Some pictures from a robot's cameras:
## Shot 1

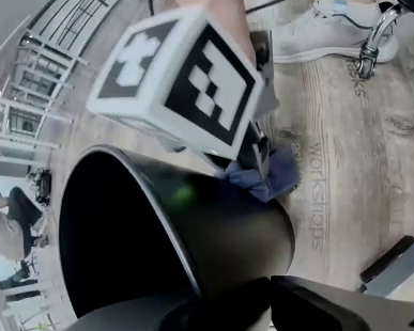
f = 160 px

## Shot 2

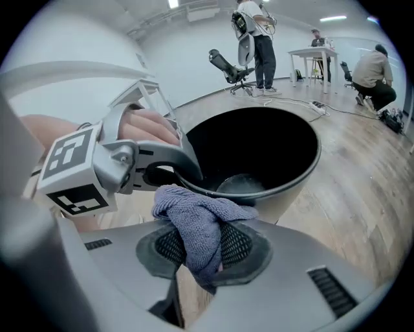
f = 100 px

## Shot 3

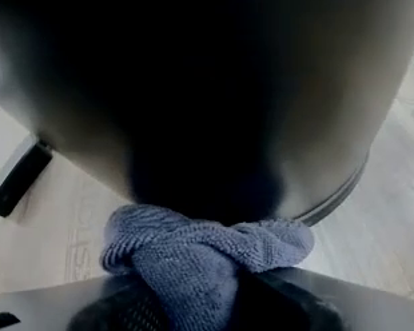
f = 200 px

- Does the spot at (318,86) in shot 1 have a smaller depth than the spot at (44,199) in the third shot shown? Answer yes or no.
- No
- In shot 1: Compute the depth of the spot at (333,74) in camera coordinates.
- 25.1 cm
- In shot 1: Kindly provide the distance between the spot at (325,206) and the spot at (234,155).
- 21.6 cm
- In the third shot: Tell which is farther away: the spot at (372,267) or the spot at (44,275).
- The spot at (44,275)
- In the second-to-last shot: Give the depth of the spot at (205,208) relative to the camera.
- 8.0 cm
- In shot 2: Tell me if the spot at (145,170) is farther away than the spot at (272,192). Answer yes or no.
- Yes
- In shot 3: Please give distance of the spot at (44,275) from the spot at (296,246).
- 21.2 cm
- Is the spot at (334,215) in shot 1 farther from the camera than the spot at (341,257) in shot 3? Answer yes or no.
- Yes
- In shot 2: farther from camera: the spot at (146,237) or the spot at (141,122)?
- The spot at (141,122)
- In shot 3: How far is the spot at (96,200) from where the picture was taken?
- 17.3 cm
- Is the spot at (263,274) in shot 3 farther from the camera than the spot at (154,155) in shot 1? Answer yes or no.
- No
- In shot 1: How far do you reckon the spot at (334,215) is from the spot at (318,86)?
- 25.5 cm
